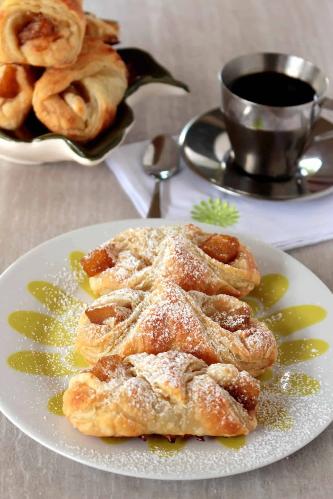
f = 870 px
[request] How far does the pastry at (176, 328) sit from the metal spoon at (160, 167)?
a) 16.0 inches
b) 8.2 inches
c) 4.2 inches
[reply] b
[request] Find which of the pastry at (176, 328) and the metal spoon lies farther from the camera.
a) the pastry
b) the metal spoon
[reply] b
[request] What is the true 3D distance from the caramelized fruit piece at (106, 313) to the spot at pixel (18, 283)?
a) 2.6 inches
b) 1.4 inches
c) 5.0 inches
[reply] a
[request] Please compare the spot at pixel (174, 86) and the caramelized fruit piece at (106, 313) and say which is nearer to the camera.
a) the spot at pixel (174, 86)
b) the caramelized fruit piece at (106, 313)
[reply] b
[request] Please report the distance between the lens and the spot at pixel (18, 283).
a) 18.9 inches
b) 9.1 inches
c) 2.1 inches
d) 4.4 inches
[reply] a
